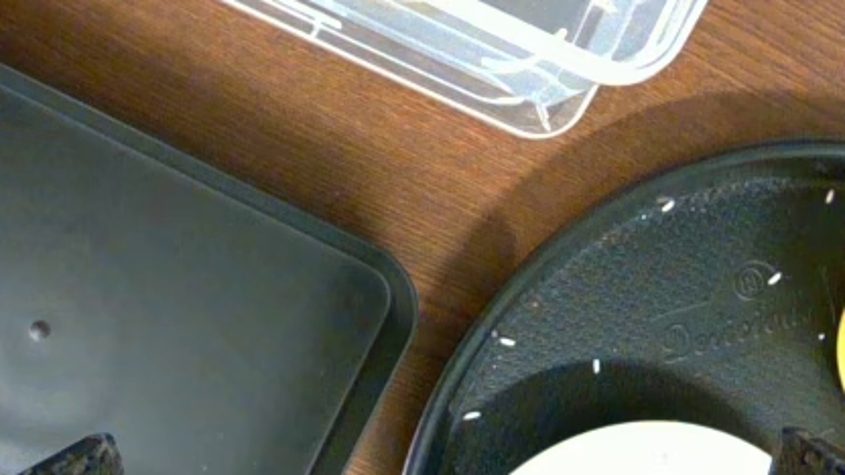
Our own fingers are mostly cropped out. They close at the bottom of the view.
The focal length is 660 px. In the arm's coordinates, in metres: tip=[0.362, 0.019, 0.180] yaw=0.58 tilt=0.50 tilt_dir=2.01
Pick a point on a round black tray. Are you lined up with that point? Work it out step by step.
Round black tray: pixel (614, 295)
Going straight down, the gripper lands at: (414, 333)
Offset right in the image ≈ 0.088 m
Offset up in the image ≈ 0.015 m
Image right, in the arm's axes = (cos(yaw), sin(yaw)) = (cos(0.58), sin(0.58)) = (0.836, 0.548)
Image up, in the arm's axes = (-sin(yaw), cos(yaw)) = (-0.548, 0.836)
Move = offset right × image right + offset up × image up = 0.088 × (0.836, 0.548) + 0.015 × (-0.548, 0.836) = (0.065, 0.061) m
Goal = tip + move = (0.362, 0.019) + (0.065, 0.061) = (0.427, 0.080) m
Length of the move = √(0.065² + 0.061²) = 0.089 m
Lined up (within 0.02 m)? 0.089 ≥ 0.02, so no
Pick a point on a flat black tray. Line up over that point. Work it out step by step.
Flat black tray: pixel (45, 295)
Going straight down, the gripper lands at: (414, 333)
Offset right in the image ≈ -0.151 m
Offset up in the image ≈ 0.013 m
Image right, in the arm's axes = (cos(yaw), sin(yaw)) = (cos(0.58), sin(0.58)) = (0.836, 0.548)
Image up, in the arm's axes = (-sin(yaw), cos(yaw)) = (-0.548, 0.836)
Move = offset right × image right + offset up × image up = -0.151 × (0.836, 0.548) + 0.013 × (-0.548, 0.836) = (-0.133, -0.072) m
Goal = tip + move = (0.362, 0.019) + (-0.133, -0.072) = (0.229, -0.053) m
Length of the move = √((-0.133)² + (-0.072)²) = 0.151 m
Lined up to begin with (within 0.02 m)? 0.151 ≥ 0.02, so no
